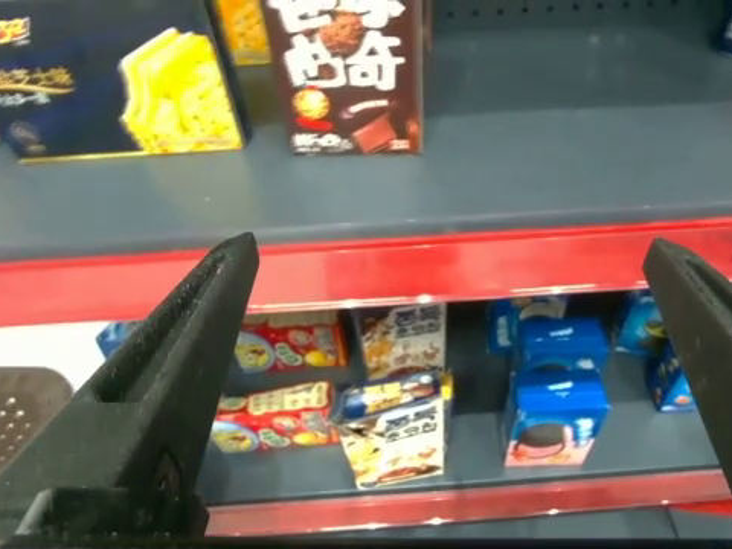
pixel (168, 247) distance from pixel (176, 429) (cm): 23
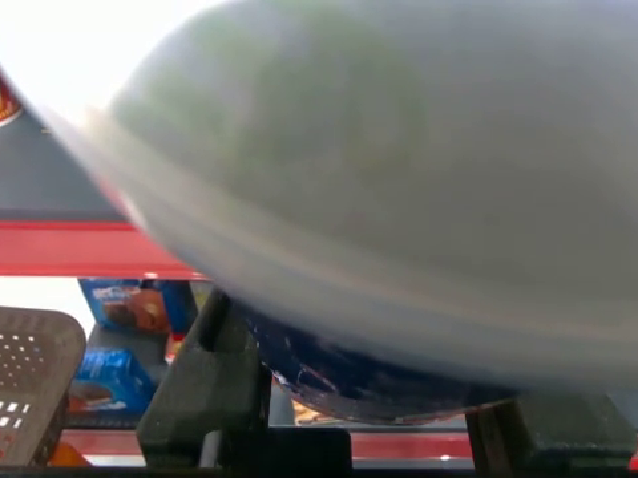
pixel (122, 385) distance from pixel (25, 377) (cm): 31
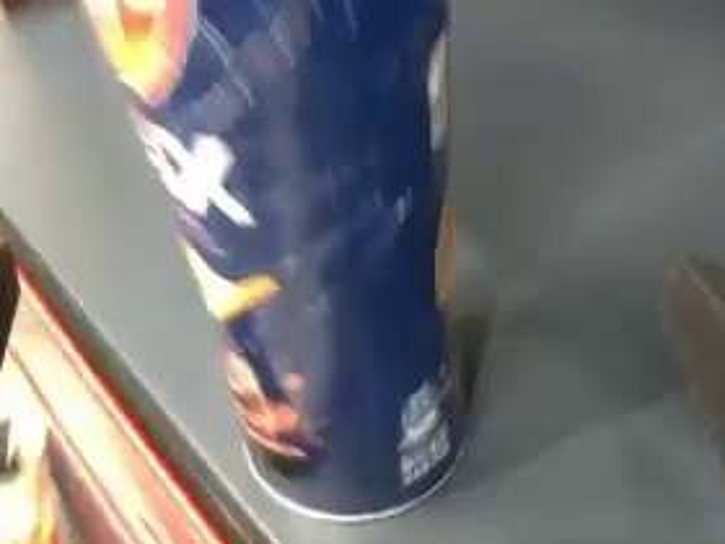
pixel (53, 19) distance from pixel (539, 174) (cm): 31
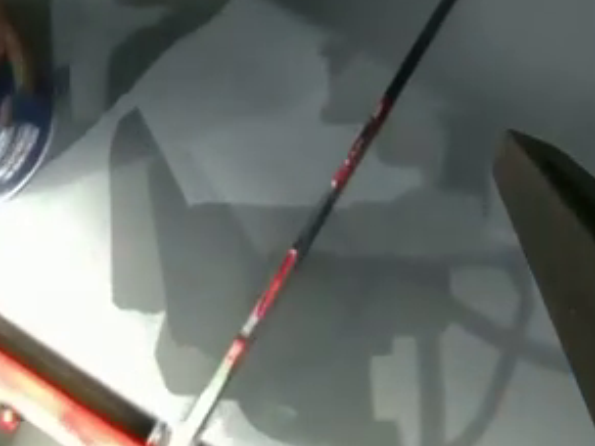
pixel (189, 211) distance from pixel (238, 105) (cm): 3
